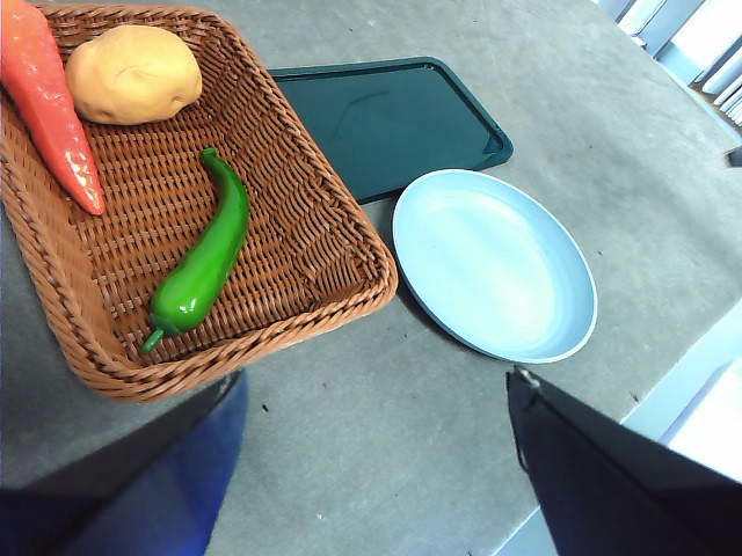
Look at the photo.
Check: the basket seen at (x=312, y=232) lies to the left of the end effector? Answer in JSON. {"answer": true}
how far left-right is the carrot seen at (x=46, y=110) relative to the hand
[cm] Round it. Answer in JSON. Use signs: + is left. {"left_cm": 20}
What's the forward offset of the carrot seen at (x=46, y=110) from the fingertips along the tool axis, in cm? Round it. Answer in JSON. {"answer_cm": 23}
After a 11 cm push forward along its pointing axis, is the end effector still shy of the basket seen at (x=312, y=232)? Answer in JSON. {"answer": true}
